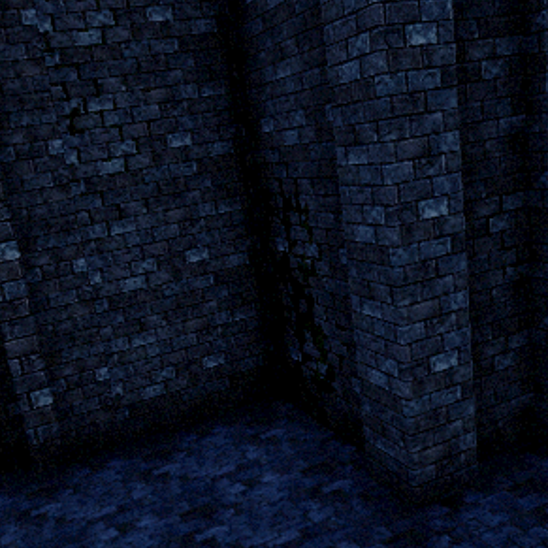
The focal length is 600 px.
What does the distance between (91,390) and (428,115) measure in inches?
207

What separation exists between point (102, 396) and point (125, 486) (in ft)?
4.41

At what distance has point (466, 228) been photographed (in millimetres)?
6353

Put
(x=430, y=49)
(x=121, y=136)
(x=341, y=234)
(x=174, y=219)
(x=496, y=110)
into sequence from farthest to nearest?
(x=174, y=219) > (x=121, y=136) > (x=341, y=234) > (x=496, y=110) > (x=430, y=49)

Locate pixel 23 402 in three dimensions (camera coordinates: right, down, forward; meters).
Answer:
(-3.22, 1.64, 7.29)

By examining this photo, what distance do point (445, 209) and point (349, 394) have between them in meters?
2.68

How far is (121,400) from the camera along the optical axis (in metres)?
7.98

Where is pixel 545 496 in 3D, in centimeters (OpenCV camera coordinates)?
(258, 217, 625)

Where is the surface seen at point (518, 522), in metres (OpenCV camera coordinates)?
(2.21, 2.30, 5.89)

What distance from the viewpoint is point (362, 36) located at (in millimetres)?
5383

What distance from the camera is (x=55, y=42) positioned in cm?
699

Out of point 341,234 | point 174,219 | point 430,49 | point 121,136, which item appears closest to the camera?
point 430,49

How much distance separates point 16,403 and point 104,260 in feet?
7.32

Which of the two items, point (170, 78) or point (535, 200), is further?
point (170, 78)

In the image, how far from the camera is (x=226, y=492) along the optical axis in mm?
6727

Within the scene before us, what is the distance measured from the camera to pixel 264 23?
7.30 metres

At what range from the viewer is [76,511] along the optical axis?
6.58 m

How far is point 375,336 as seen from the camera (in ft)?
20.2

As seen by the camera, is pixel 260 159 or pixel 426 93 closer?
pixel 426 93

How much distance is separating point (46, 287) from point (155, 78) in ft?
9.86

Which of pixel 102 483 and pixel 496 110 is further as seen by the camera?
pixel 102 483

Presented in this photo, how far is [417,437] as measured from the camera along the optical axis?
6.06m

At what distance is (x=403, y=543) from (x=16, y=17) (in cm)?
696
